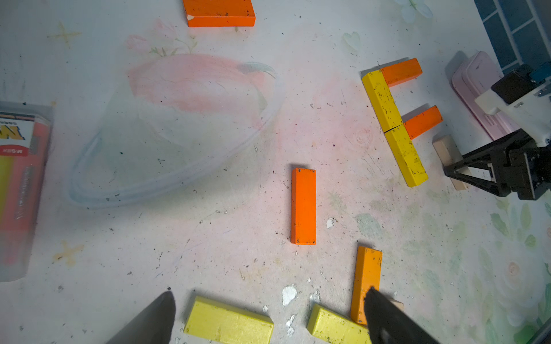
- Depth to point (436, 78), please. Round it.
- The distance between the lens and point (436, 78) is 36 cm.
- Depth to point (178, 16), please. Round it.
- The distance between the lens and point (178, 16) is 25 cm.
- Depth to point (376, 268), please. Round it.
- The distance between the lens and point (376, 268) is 25 cm.
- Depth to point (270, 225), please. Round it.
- The distance between the lens and point (270, 225) is 24 cm.
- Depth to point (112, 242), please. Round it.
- The distance between the lens and point (112, 242) is 20 cm.
